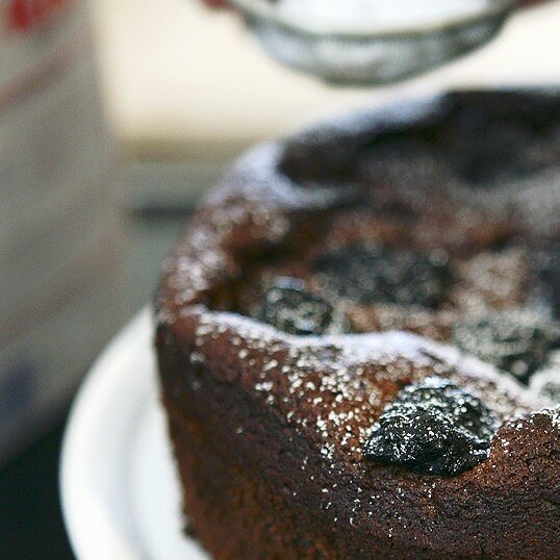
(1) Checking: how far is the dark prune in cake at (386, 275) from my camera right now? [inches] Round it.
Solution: ~20 in.
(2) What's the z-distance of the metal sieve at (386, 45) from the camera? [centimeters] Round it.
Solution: ~50 cm.
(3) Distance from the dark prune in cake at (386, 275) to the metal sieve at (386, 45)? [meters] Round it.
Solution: ~0.06 m.
